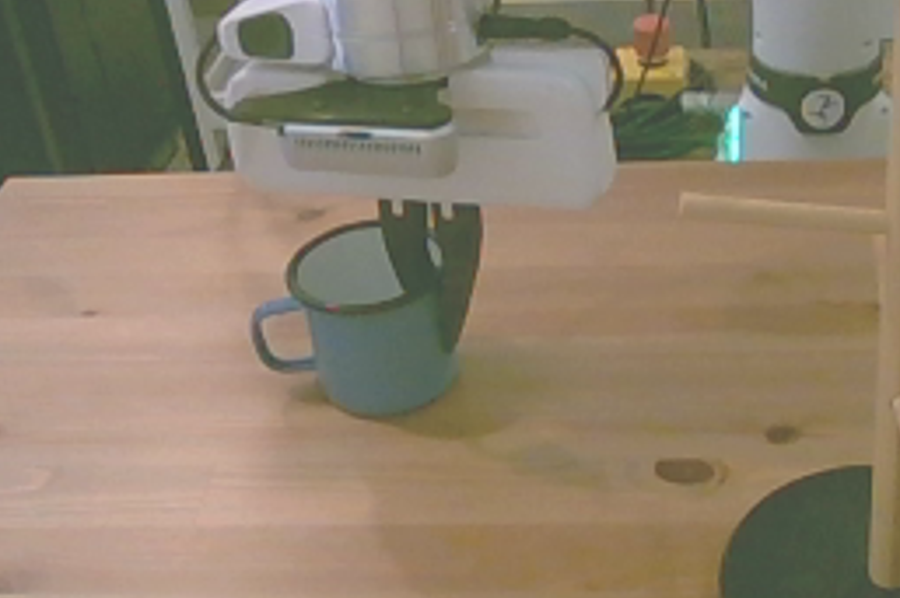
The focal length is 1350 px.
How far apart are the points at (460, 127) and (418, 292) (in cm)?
11.1
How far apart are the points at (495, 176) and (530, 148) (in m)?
0.026
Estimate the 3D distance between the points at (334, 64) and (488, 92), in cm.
7.4
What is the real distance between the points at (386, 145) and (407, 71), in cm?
6.1
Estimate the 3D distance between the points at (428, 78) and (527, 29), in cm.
5.3
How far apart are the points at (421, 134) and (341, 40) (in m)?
0.068
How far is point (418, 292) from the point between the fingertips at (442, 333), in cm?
3.6
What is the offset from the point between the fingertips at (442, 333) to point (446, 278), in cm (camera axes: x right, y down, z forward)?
0.6, -3.2, -3.4
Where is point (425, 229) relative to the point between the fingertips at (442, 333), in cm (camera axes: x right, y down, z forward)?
-0.5, -5.8, -3.4
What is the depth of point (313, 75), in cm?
66.3
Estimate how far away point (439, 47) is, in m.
0.637
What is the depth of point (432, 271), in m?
0.730
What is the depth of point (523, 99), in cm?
65.6
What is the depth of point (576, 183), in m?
0.673
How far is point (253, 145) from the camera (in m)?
0.705
